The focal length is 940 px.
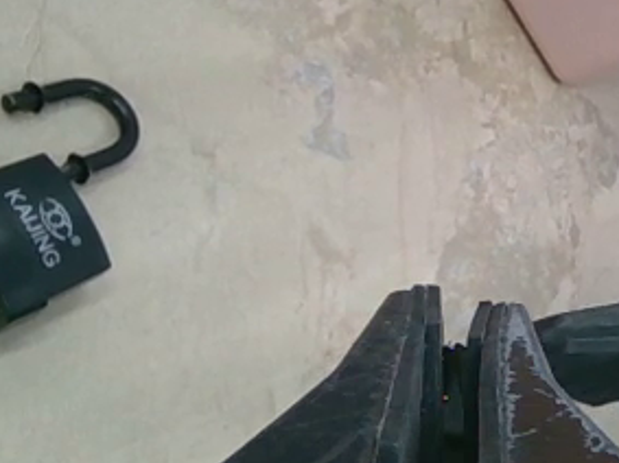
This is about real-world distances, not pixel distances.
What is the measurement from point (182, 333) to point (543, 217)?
10.82 inches

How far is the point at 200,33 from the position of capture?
478 millimetres

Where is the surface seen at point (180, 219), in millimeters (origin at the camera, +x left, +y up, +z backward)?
(55, 6, -443)

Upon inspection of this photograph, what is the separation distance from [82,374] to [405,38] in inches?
11.16

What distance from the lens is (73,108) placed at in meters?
0.427

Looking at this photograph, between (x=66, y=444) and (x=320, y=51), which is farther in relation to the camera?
(x=320, y=51)

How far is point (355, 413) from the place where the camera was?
96mm

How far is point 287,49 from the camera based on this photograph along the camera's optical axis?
0.510 meters

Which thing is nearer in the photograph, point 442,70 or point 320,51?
point 320,51

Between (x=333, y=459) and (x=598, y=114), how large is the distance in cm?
64.1

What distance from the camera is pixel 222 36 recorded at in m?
0.486

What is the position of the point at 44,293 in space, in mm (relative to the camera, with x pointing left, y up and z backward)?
(93, -22, -371)

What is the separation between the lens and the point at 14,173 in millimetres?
379

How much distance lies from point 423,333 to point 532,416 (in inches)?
1.24

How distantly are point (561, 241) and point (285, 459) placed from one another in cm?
55.0

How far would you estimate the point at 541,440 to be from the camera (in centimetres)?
8.6

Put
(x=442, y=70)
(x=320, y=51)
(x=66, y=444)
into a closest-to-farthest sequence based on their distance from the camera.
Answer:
1. (x=66, y=444)
2. (x=320, y=51)
3. (x=442, y=70)

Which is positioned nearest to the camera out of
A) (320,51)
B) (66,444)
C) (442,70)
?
(66,444)

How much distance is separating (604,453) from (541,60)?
0.603 metres

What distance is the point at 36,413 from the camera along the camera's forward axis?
385 mm

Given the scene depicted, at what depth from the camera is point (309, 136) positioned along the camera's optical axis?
1.651ft

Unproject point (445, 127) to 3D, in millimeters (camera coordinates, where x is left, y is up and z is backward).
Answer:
(-83, 63, -569)
